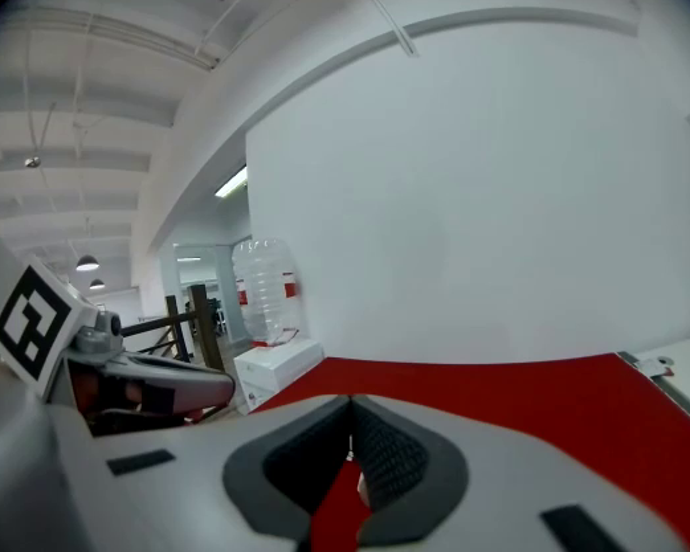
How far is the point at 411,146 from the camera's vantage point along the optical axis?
65.4 centimetres

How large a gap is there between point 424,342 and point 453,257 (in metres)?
0.316

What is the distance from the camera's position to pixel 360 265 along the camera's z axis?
2.552 ft

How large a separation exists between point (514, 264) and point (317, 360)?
33.39 inches

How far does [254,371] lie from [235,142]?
1495 mm

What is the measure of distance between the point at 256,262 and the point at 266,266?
45 mm

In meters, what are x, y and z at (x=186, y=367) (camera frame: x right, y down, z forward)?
(-0.142, 0.078, 0.139)

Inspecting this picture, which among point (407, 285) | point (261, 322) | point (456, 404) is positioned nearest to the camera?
point (456, 404)

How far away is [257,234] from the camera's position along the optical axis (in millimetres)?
1072

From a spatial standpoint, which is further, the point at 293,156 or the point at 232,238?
the point at 232,238

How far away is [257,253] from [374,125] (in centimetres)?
69.4

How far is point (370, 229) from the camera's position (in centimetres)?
75.1

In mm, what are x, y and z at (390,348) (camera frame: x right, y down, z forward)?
(177, 283, 737)

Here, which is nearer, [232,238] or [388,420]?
[388,420]

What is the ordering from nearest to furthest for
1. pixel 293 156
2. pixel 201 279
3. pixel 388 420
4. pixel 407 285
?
pixel 388 420 → pixel 407 285 → pixel 293 156 → pixel 201 279

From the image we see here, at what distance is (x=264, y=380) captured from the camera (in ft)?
2.229

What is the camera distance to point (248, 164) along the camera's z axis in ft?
3.598

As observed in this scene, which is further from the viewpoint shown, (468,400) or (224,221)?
(224,221)

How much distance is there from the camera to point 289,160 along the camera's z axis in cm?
93.3

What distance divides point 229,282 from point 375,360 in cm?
453.8

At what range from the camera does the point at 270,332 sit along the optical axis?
780mm

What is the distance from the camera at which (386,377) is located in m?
0.628

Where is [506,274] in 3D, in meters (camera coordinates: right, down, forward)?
(0.510, -0.014, 0.533)
